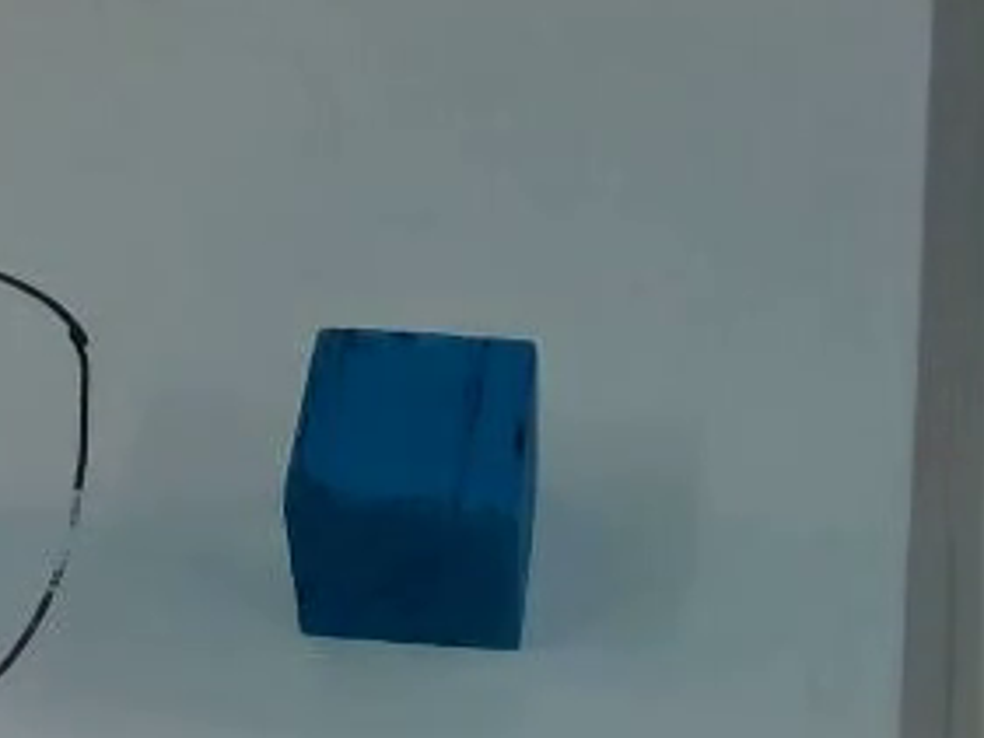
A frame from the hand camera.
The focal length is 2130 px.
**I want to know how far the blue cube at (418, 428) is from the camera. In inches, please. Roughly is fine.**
about 17 in

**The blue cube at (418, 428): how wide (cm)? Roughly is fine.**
about 5 cm

